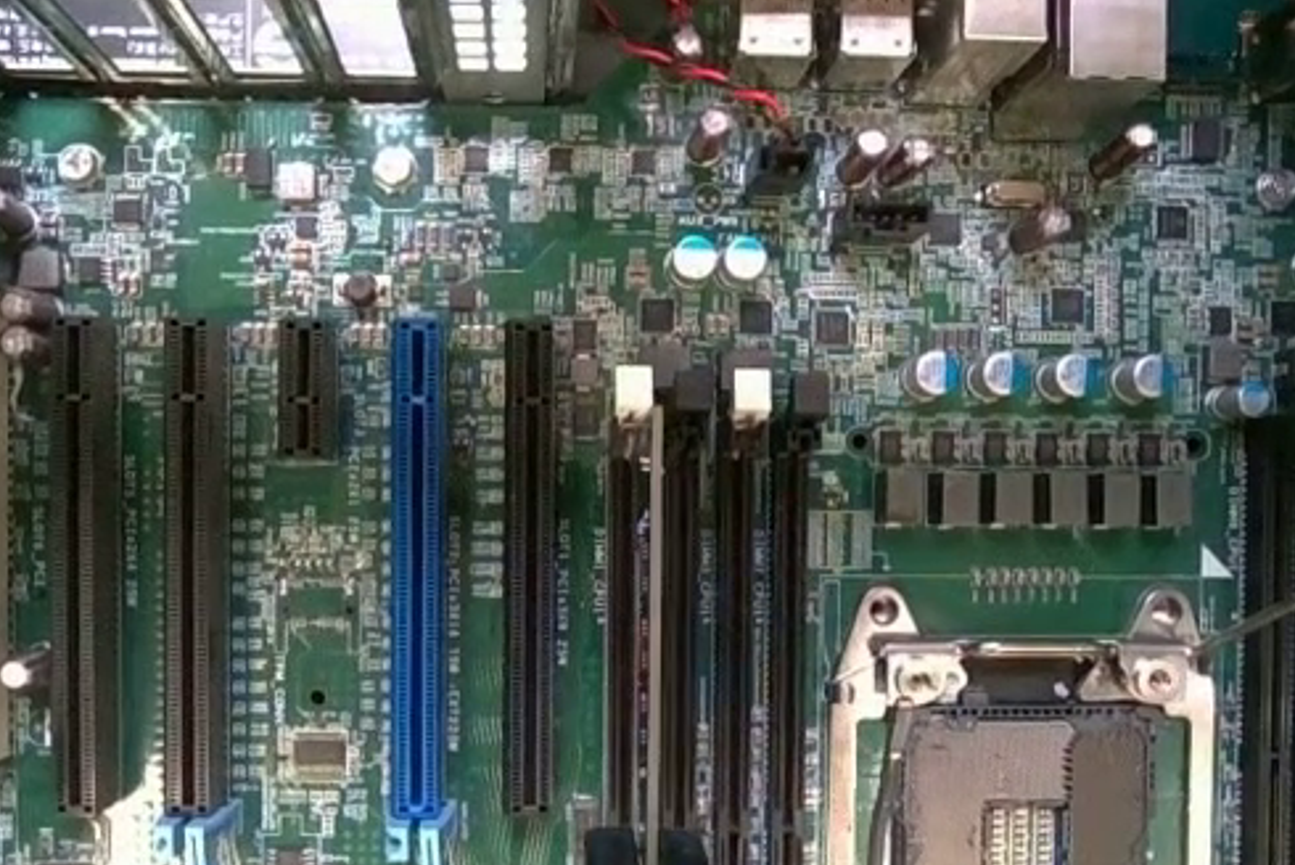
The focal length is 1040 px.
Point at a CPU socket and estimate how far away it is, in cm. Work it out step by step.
Position in the image: (1026, 826)
Opposite edges: (824, 805), (1213, 812)
Size in the image = √((1213 − 824)² + (812 − 805)²) = 389 px
Actual size ≈ 7.7 cm
Distance from the camera = focal length × actual size ÷ size in the image = 1040 × 7.7 ÷ 389 = 20.6 cm
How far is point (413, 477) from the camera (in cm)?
18.8
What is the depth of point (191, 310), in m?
0.194
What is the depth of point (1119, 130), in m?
0.193
